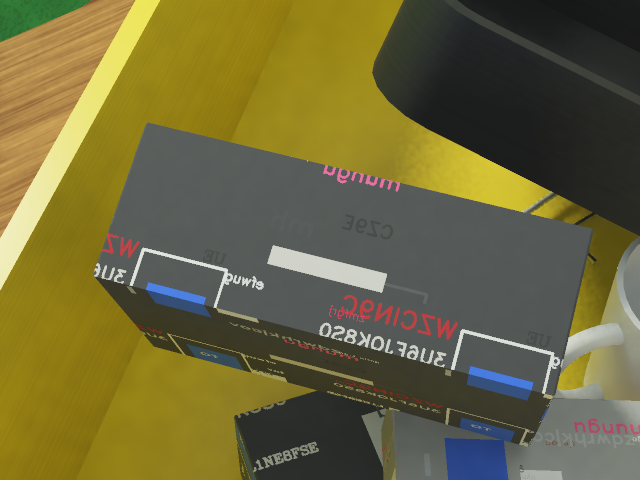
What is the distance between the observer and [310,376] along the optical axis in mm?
513

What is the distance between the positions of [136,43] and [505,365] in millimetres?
231

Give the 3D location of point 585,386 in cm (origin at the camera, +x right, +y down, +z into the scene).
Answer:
(12.8, 7.1, 61.6)

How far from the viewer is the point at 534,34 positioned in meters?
0.656

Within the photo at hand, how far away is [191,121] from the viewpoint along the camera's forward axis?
662 millimetres

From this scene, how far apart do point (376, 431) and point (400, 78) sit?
0.155 meters

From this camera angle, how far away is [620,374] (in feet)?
1.926

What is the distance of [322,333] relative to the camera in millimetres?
436

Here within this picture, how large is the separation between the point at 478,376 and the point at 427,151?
328 mm

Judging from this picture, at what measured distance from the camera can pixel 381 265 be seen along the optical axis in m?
0.443

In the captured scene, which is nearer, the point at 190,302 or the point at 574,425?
the point at 190,302

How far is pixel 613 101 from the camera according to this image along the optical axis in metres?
0.519

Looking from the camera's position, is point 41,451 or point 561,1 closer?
point 41,451

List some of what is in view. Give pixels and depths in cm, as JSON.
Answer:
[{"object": "box", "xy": [345, 281], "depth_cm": 44.2}]

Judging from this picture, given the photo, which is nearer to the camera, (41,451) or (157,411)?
(41,451)

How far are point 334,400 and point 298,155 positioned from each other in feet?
0.676

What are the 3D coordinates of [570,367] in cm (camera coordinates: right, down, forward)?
(12.8, 6.5, 65.1)

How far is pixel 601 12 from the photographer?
26.93 inches
